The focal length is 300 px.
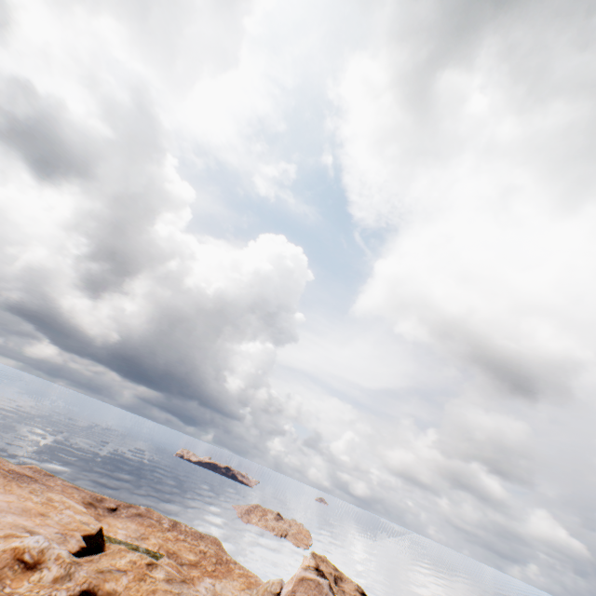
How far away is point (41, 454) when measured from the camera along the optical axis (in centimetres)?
7444

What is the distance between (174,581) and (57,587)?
8.46 metres

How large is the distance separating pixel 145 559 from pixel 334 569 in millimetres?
41761

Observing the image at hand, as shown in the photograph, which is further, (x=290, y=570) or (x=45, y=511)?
(x=290, y=570)

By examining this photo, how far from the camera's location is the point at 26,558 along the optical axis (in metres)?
18.2

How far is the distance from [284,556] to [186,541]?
49827 mm

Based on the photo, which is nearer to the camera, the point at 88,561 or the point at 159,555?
the point at 88,561

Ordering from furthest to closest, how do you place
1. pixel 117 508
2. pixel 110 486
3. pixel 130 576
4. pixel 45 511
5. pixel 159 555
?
1. pixel 110 486
2. pixel 117 508
3. pixel 159 555
4. pixel 45 511
5. pixel 130 576

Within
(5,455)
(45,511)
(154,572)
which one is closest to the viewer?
(154,572)

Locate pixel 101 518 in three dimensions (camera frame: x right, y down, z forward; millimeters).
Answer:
(-23044, 25890, 35031)

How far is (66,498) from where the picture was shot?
31.1 meters

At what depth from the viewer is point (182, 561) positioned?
35.8m

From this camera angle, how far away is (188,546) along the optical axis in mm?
39500

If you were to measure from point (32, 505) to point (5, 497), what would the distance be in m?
2.17

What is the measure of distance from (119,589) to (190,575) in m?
19.0

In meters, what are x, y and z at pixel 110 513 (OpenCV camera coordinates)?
(-23.36, 26.84, 37.09)

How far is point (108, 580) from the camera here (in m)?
19.4

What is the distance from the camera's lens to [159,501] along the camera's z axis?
77.1 metres

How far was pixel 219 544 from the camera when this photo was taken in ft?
144

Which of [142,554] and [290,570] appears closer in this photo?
[142,554]

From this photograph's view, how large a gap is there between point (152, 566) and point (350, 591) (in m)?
39.2

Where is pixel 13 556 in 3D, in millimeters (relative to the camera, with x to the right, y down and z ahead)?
(-17140, 15569, 17953)

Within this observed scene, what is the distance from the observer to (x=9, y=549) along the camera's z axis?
18.3 m
